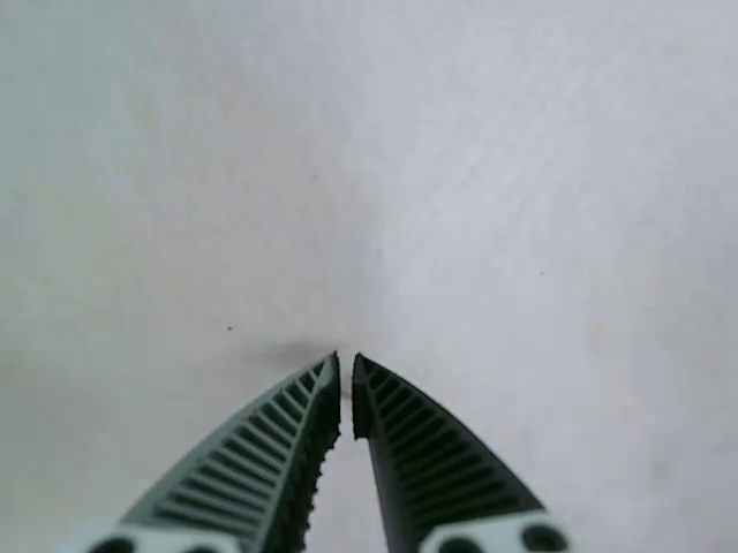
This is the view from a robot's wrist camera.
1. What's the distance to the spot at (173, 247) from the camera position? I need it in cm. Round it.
Roughly 12 centimetres.
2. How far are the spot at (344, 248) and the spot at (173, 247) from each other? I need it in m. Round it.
Roughly 0.04 metres.
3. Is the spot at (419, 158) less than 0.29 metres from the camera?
Yep.
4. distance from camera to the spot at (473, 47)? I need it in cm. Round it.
Roughly 12 centimetres.
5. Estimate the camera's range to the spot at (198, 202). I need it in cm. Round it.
Roughly 12 centimetres.
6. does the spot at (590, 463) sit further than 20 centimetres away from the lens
Nope.
